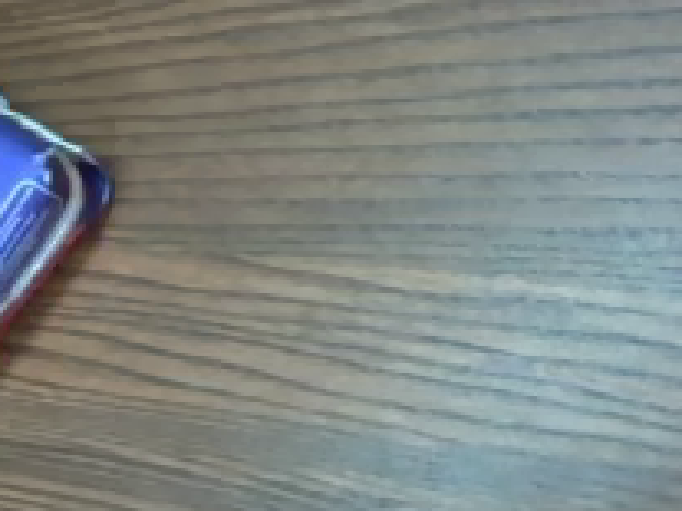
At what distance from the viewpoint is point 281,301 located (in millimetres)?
355

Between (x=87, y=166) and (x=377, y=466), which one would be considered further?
(x=87, y=166)

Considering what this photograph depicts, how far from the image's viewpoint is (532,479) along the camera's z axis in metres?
0.33

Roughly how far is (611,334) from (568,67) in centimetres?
8.4

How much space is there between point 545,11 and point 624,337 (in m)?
0.10

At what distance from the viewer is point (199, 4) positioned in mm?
380

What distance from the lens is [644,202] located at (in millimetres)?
335

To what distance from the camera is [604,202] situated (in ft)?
1.11

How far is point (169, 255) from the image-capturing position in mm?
367

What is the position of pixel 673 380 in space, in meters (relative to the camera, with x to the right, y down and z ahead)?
(0.096, 0.037, 0.324)

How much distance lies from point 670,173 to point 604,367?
61 millimetres

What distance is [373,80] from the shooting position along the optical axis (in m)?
0.36

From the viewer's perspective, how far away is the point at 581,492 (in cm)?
32.5

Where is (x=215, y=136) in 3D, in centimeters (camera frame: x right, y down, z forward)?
(-4.4, -4.1, 37.0)

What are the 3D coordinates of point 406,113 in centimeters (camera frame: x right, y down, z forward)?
(2.0, -4.5, 35.6)

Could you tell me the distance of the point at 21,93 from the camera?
0.39 metres

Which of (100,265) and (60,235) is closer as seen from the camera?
(60,235)

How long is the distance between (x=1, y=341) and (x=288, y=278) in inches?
4.33

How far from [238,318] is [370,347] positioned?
0.05 m
